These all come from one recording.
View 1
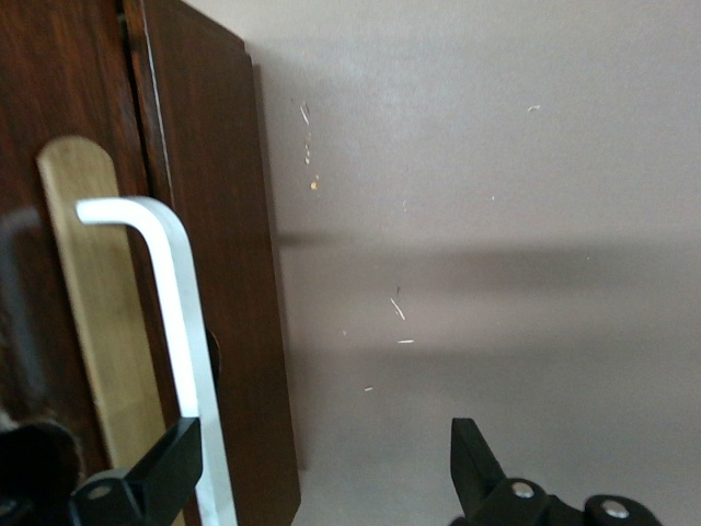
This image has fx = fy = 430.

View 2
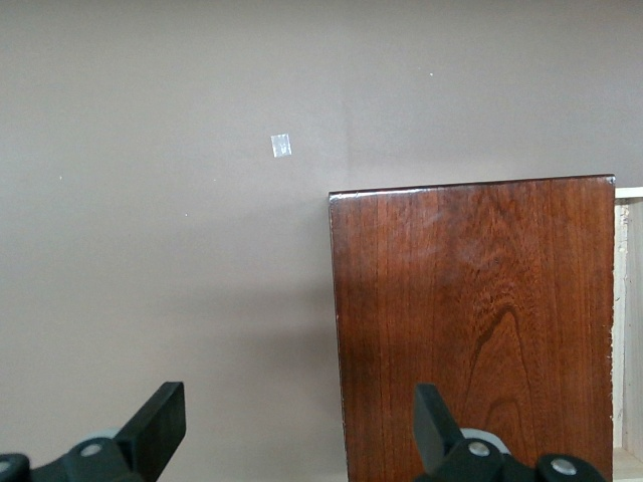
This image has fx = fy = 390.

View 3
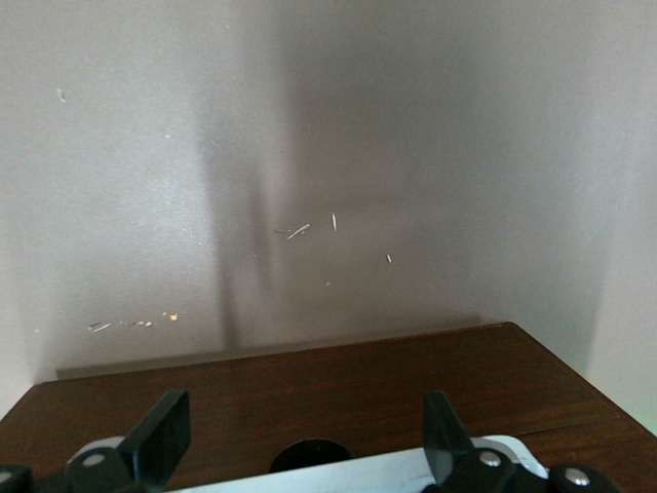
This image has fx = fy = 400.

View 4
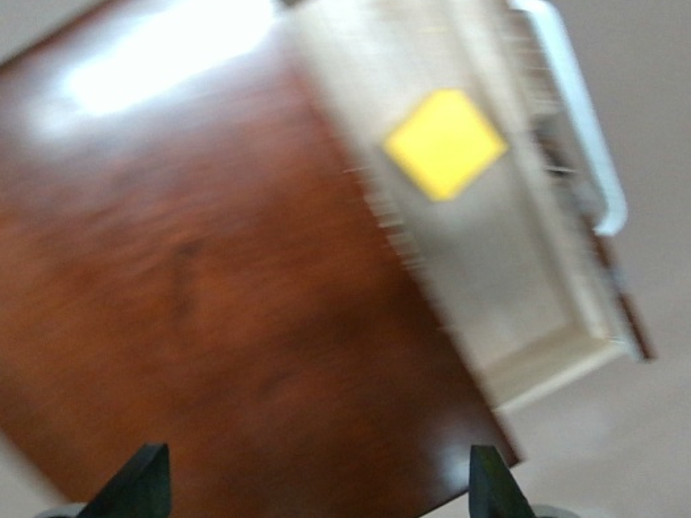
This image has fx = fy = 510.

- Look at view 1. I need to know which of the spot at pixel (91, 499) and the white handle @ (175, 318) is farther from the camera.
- Of the spot at pixel (91, 499) and the white handle @ (175, 318), the one with the larger depth is the white handle @ (175, 318).
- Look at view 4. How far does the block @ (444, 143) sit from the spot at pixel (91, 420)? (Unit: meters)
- The distance separating the spot at pixel (91, 420) and the block @ (444, 143) is roughly 0.277 meters.
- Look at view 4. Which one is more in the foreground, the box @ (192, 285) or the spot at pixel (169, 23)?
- Of the box @ (192, 285) and the spot at pixel (169, 23), the one in front from the camera's view is the spot at pixel (169, 23).
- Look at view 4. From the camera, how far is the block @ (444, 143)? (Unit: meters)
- The block @ (444, 143) lies at roughly 0.347 meters from the camera.
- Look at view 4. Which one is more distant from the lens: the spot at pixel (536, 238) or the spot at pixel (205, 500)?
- Out of the spot at pixel (536, 238) and the spot at pixel (205, 500), the one further from the camera is the spot at pixel (536, 238).
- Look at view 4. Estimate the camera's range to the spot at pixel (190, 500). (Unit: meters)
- The camera sees the spot at pixel (190, 500) at a depth of 0.309 meters.
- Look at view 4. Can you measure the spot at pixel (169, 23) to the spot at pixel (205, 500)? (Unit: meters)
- The distance from the spot at pixel (169, 23) to the spot at pixel (205, 500) is 0.267 meters.
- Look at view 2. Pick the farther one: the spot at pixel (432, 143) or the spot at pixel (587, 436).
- As for the spot at pixel (432, 143) and the spot at pixel (587, 436), the farther away is the spot at pixel (432, 143).
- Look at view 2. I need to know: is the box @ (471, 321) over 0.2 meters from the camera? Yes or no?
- Yes.
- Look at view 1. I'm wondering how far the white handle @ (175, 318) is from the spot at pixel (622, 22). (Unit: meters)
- A string stretched from the spot at pixel (622, 22) to the white handle @ (175, 318) would measure 0.265 meters.
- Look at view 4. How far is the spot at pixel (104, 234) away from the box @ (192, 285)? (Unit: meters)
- The spot at pixel (104, 234) and the box @ (192, 285) are 0.051 meters apart.
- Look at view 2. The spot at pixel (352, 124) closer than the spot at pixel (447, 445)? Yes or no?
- No.
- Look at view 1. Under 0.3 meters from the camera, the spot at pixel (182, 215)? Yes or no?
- Yes.
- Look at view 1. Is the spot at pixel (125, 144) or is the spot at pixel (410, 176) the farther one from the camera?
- Between the spot at pixel (125, 144) and the spot at pixel (410, 176), the one lying at greater depth is the spot at pixel (410, 176).
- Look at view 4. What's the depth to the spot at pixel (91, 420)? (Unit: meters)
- From the lens, the spot at pixel (91, 420) is about 0.288 meters away.
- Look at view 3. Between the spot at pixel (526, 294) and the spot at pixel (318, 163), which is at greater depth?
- Of the spot at pixel (526, 294) and the spot at pixel (318, 163), the one sitting further away is the spot at pixel (526, 294).
